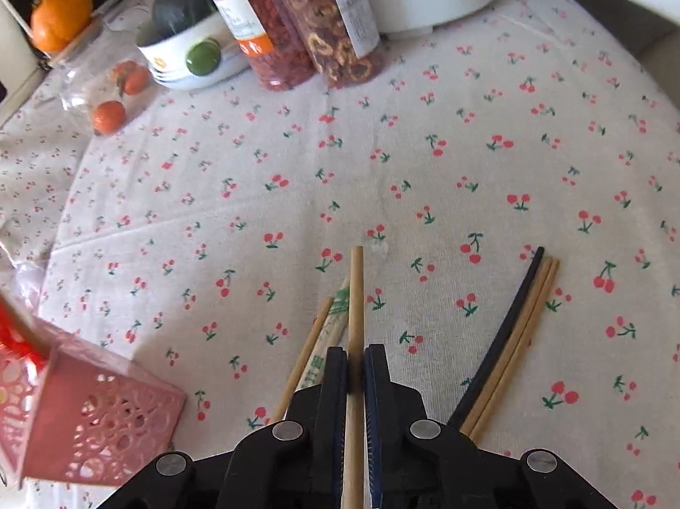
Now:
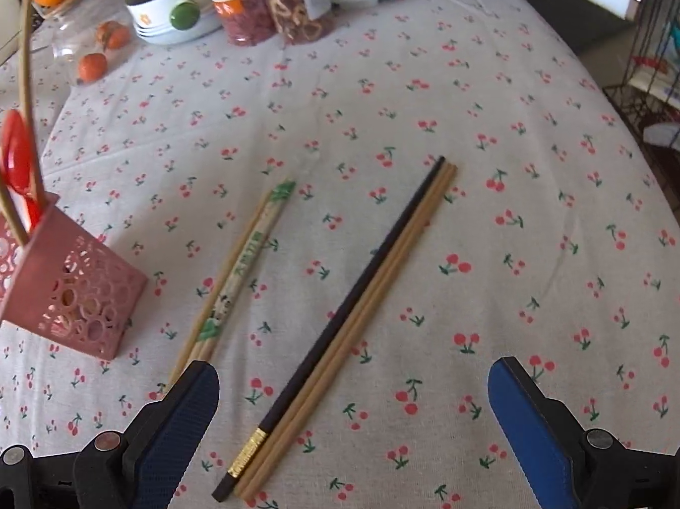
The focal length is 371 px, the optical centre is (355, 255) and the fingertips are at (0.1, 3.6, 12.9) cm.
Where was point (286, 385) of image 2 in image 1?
out of view
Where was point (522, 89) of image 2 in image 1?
[619, 143]
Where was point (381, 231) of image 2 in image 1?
[474, 356]
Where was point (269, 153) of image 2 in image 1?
[324, 241]
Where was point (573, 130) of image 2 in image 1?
out of view
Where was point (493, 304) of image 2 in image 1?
[602, 439]
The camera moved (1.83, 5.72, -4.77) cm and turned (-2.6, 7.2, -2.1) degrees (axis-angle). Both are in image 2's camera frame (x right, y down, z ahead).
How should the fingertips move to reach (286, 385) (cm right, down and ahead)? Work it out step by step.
Same point in image 1: out of view, so can't triangulate
Estimated depth ≈ 18.9 cm
Right of the camera ≈ -3.7 cm
Down from the camera ≈ 7.0 cm
From the fingertips = (right, down, depth) − fingertips = (-3.7, 7.0, 18.9) − (0.1, 3.6, 12.9) = (-3.8, 3.4, 6.0) cm
Is that point where the fingertips would close? no
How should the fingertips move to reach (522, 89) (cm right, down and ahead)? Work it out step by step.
Same point in image 1: (619, 143)
Lens distortion: too large to triangulate
Estimated depth ≈ 25.9 cm
Right of the camera ≈ 13.7 cm
Down from the camera ≈ -13.6 cm
From the fingertips = (right, down, depth) − fingertips = (13.7, -13.6, 25.9) − (0.1, 3.6, 12.9) = (13.6, -17.2, 13.0) cm
Is that point where the fingertips would close? no
